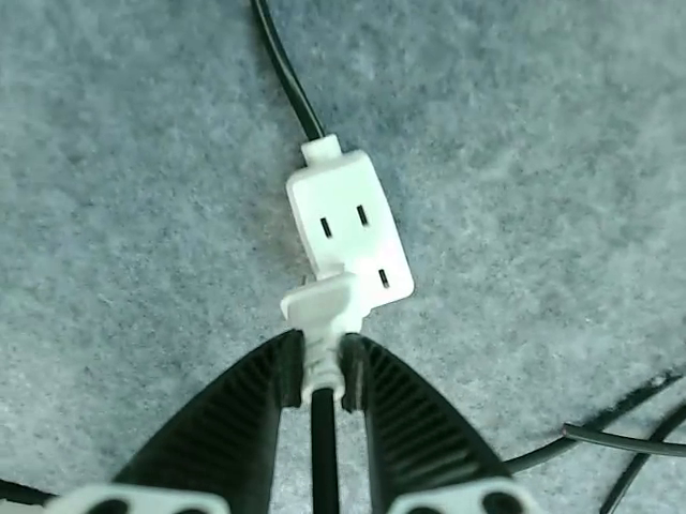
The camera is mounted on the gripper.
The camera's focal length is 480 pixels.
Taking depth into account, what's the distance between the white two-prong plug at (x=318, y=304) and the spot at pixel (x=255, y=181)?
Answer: 2.0in
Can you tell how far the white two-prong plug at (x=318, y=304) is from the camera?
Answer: 5.2in
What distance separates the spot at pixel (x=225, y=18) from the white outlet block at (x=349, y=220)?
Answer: 2.7in
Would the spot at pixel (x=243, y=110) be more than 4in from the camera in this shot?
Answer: yes
